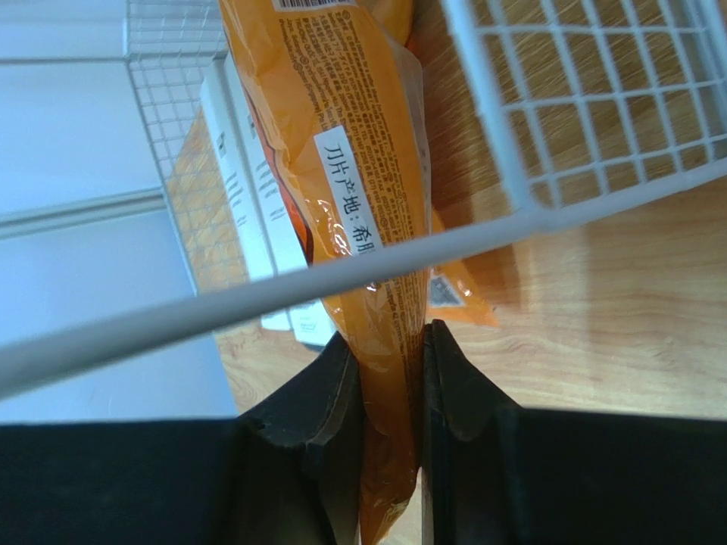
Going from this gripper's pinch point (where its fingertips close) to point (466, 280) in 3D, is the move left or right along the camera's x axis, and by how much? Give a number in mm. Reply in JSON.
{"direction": "right", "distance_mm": 37}

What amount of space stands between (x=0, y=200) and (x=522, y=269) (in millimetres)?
705

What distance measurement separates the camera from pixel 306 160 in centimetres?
10.8

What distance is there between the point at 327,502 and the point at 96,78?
44.2cm

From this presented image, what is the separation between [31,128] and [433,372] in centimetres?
51.0

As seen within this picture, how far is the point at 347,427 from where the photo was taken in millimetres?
79

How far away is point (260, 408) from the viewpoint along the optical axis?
0.08m

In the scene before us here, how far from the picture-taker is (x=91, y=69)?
386 millimetres

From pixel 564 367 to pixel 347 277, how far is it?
14.7cm

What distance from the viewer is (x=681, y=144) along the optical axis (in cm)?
11.7

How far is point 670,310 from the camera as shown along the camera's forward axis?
140 mm

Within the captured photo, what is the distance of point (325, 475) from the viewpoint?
2.20 inches

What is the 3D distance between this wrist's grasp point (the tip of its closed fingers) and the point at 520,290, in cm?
7.0

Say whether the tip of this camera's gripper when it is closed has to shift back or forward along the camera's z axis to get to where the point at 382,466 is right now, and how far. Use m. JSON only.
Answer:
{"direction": "back", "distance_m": 0.039}

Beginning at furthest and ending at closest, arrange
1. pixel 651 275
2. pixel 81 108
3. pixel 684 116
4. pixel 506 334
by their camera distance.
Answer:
pixel 81 108 → pixel 506 334 → pixel 651 275 → pixel 684 116

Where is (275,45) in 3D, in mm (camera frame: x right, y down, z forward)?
(-18, -48, 103)

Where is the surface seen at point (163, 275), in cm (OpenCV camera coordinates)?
(-32.5, 0.4, 81.5)

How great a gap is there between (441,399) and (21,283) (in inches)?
32.45

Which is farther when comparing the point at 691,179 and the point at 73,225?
the point at 73,225

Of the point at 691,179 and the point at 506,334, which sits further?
the point at 506,334

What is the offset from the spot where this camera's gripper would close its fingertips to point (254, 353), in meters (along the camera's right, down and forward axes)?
(-0.140, 0.082, 0.455)

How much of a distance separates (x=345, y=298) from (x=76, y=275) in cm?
78.3

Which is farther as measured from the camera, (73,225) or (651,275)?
(73,225)

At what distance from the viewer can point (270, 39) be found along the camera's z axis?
0.10 m

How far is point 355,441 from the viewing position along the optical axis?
0.09m

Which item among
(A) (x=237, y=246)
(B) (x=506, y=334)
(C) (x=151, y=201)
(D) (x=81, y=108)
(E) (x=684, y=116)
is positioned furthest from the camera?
(C) (x=151, y=201)

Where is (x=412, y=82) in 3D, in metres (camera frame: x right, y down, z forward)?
(0.012, -0.045, 0.116)
